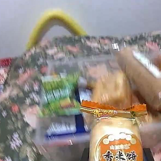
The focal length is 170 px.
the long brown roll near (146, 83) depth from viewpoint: 192 mm
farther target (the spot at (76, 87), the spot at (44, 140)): the spot at (76, 87)
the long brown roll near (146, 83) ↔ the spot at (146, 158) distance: 121 mm
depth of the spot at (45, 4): 1223 mm
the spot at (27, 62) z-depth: 521 mm
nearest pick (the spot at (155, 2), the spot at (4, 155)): the spot at (4, 155)
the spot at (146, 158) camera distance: 88 mm
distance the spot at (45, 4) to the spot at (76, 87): 1224 mm
